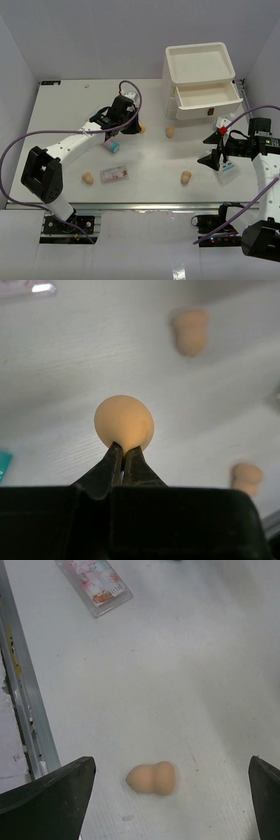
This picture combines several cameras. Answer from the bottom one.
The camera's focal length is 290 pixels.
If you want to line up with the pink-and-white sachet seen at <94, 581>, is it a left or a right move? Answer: left
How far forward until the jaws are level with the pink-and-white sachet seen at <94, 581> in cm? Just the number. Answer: 34.5
